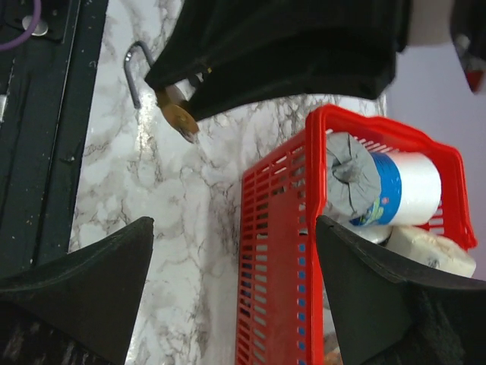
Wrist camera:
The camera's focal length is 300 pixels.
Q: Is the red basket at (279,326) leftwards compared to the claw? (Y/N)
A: N
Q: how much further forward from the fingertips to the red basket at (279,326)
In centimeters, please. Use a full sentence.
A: The forward offset of the red basket at (279,326) from the gripper's fingertips along the approach axis is 2.3cm.
